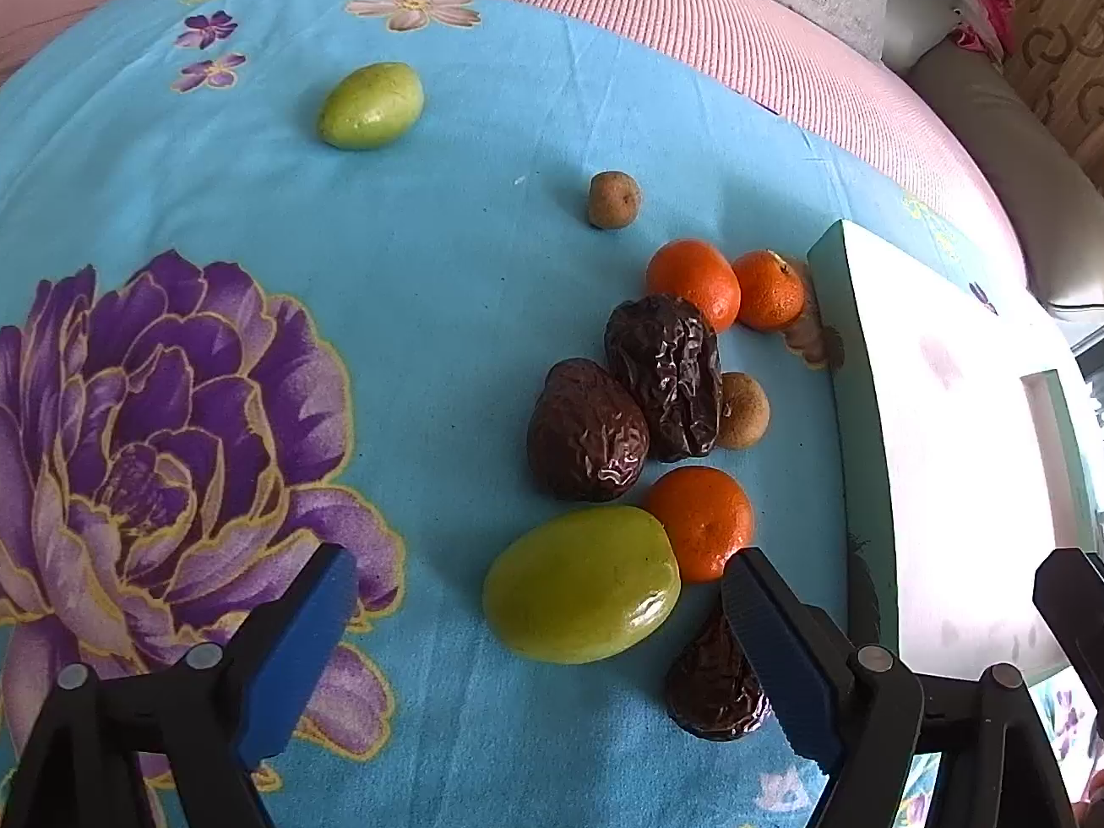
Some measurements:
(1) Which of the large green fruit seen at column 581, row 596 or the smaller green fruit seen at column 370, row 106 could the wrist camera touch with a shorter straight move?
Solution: the large green fruit
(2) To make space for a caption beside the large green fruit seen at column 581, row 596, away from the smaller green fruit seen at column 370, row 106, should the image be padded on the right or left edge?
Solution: right
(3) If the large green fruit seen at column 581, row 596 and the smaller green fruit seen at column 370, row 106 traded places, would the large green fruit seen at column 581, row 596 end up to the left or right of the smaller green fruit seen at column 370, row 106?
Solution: left
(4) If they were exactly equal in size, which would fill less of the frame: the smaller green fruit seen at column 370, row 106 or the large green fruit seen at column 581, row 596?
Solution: the smaller green fruit
